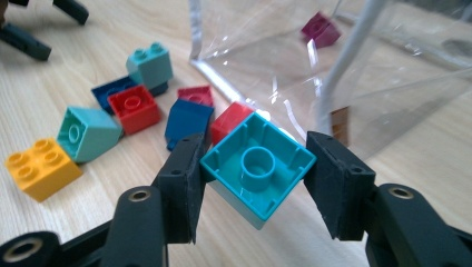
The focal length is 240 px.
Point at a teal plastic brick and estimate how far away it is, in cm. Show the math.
Pixel: (90, 131)
Edge pixels: (65, 113), (105, 150)
Apparent size = √((105 - 65)² + (150 - 113)²) = 54 px
Physical size ≈ 4.1 cm
Depth = focal length × physical size / apparent size = 240 × 4.1 / 54 = 18.2 cm
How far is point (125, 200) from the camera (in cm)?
6.3
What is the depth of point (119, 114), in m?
0.195
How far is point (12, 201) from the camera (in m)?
0.166
